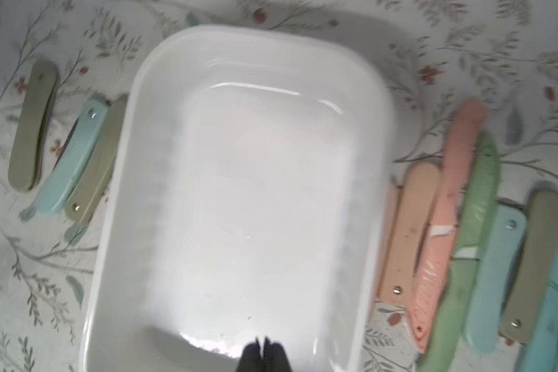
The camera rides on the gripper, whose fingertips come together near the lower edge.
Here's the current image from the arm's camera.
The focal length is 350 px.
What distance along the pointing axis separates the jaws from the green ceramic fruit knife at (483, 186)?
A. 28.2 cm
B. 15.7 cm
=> B.
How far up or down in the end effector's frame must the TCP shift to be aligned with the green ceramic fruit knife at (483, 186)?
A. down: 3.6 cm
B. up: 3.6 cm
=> A.
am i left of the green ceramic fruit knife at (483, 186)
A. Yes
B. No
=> A.
